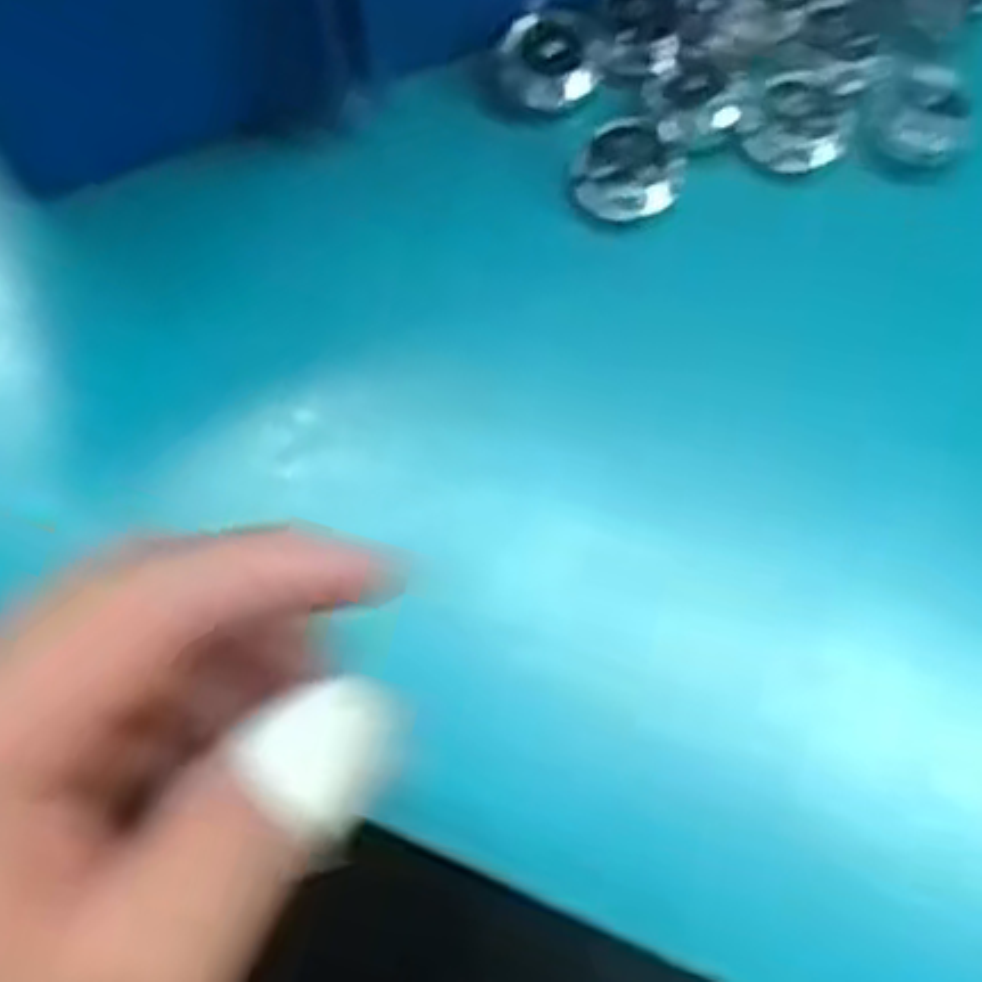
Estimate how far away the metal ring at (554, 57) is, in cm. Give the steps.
Edge pixels: (490, 73), (603, 73)
Real size ≈ 2.7 cm
Size in the image = 603 − 490 = 113 px
Focal length ≈ 1630 px
Distance = focal length × real size / size in the image = 1630 × 2.7 / 113 = 38.9 cm
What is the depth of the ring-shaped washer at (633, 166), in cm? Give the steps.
Edge pixels: (568, 179), (683, 179)
Real size ≈ 2.8 cm
Size in the image = 683 − 568 = 115 px
Distance = focal length × real size / size in the image = 1630 × 2.8 / 115 = 39.7 cm
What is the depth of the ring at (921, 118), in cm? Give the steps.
Edge pixels: (920, 64), (920, 172)
Real size ≈ 2.6 cm
Size in the image = 172 − 64 = 108 px
Distance = focal length × real size / size in the image = 1630 × 2.6 / 108 = 39.2 cm
